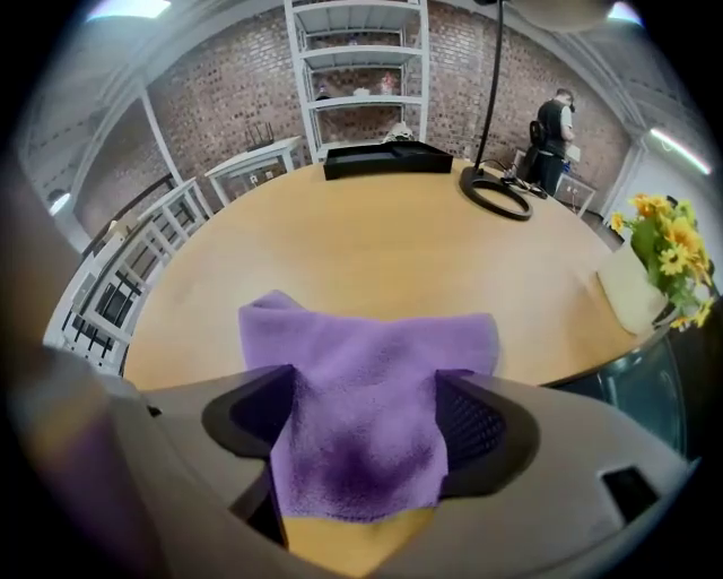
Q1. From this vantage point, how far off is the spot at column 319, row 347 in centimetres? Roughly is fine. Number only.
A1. 11

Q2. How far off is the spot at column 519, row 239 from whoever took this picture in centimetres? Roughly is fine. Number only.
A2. 16

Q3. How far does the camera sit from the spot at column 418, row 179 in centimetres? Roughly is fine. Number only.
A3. 24

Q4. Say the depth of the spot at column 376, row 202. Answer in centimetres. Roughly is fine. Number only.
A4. 21

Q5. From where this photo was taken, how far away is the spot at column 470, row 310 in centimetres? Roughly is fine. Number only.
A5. 12

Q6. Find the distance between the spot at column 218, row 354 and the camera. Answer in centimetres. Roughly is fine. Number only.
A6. 12

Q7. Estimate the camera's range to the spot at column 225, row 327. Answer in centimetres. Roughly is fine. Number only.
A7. 13

